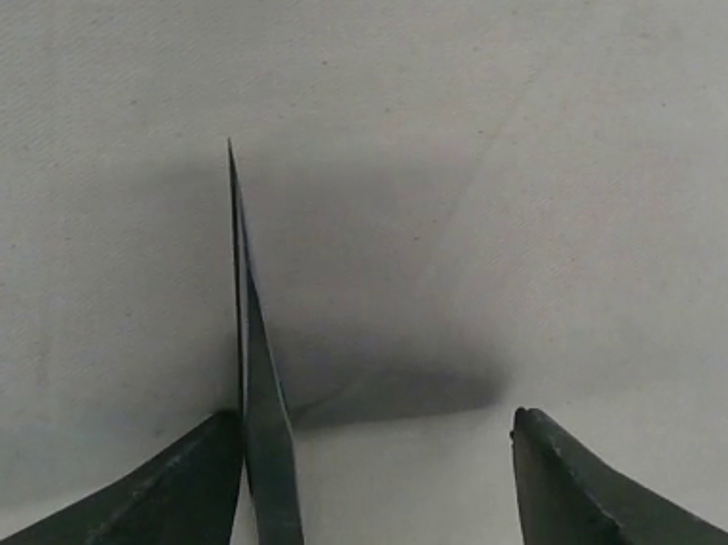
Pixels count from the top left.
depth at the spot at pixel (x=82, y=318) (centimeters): 13.3
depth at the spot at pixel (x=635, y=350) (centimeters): 16.3
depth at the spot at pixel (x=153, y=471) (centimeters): 11.0
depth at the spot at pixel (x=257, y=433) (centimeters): 14.9
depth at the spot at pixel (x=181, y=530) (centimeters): 10.8
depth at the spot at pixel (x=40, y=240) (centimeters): 12.5
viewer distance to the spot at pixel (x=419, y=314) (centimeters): 14.6
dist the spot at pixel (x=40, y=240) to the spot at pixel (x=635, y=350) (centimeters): 12.2
